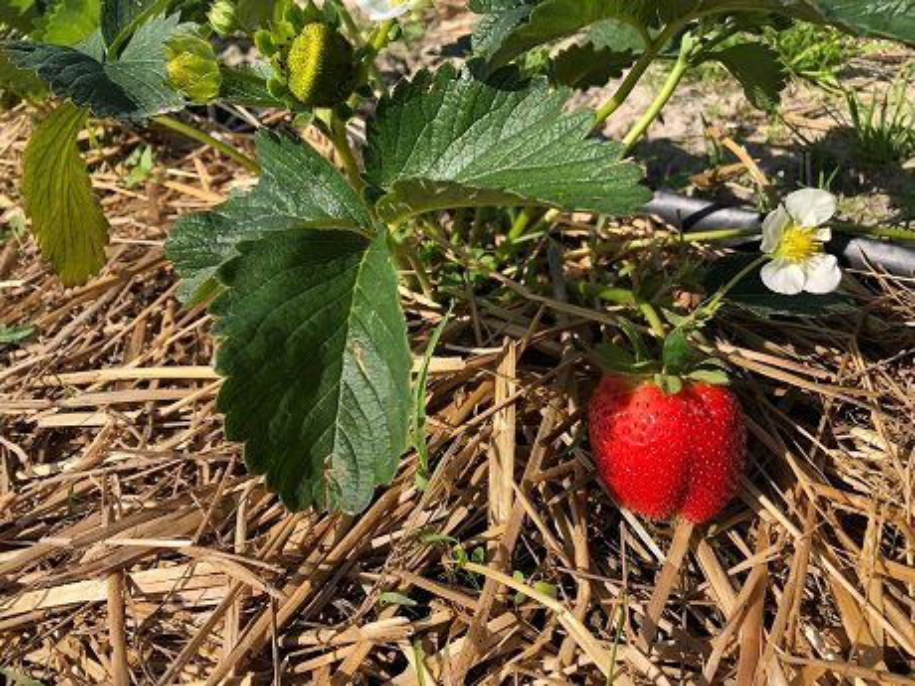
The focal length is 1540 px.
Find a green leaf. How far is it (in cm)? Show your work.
Position in the image: (492, 150)
Opposite edges: (366, 136), (637, 168)
Span in pixels = sqrt((637 - 366)**2 + (168 - 136)**2) = 273 px
Real span ~ 6.9 cm
Distance = focal length * real span / span in pixels = 1540 * 6.9 / 273 = 38.9 cm
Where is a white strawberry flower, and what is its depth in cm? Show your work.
Position in the image: (800, 245)
Opposite edges: (796, 293), (804, 189)
Span in pixels = sqrt((804 - 796)**2 + (293 - 189)**2) = 104 px
Real span ~ 2.7 cm
Distance = focal length * real span / span in pixels = 1540 * 2.7 / 104 = 40.0 cm
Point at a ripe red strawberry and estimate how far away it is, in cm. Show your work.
Position in the image: (667, 446)
Opposite edges: (589, 408), (738, 480)
Span in pixels = sqrt((738 - 589)**2 + (480 - 408)**2) = 165 px
Real span ~ 4.1 cm
Distance = focal length * real span / span in pixels = 1540 * 4.1 / 165 = 38.3 cm
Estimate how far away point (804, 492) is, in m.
0.410
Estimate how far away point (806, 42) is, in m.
0.565
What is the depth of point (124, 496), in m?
0.425
